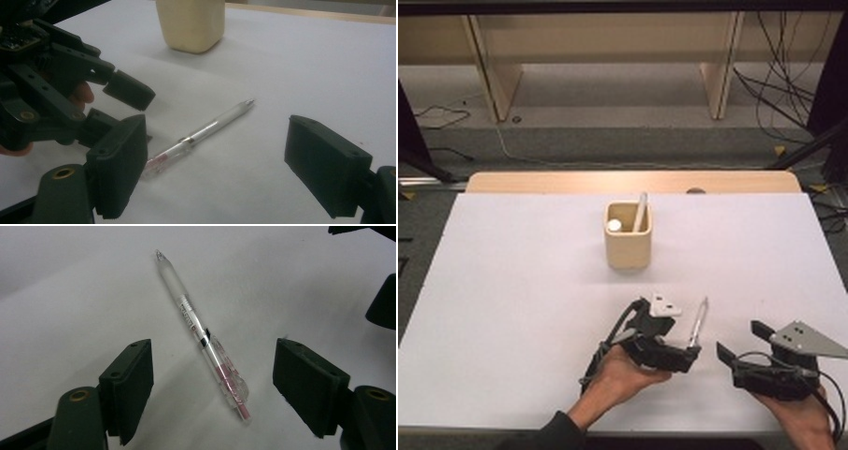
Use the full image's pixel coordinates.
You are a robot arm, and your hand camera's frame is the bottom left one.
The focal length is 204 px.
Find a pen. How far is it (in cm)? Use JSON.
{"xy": [201, 332], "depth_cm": 14.4}
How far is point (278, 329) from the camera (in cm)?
16.9
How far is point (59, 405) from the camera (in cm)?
6.0
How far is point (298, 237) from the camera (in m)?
0.235
